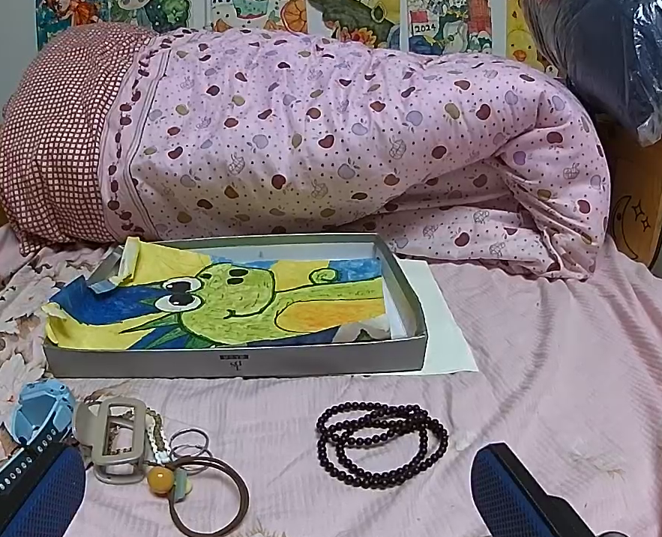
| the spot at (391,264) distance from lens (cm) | 53 |
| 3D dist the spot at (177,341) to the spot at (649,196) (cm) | 65 |
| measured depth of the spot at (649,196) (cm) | 55 |
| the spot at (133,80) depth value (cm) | 62 |
